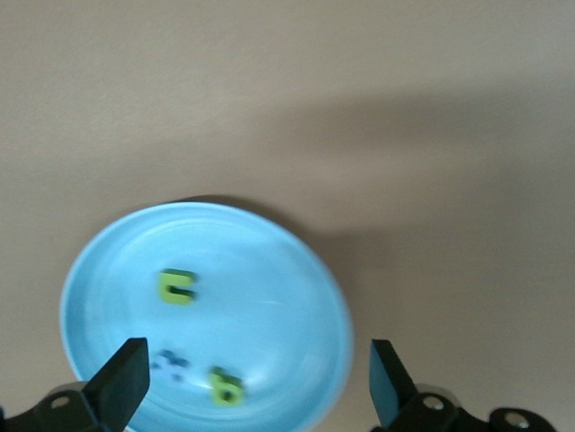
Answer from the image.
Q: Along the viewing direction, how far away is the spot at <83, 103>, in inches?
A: ~9.6in.
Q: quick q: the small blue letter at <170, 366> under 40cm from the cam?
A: Yep.
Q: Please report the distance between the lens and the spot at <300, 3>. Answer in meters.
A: ~0.222m.
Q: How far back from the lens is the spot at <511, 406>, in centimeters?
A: ~28.9cm.
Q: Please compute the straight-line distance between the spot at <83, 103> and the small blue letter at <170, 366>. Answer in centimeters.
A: ~19.8cm.
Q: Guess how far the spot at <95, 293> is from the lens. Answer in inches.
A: ~10.5in.
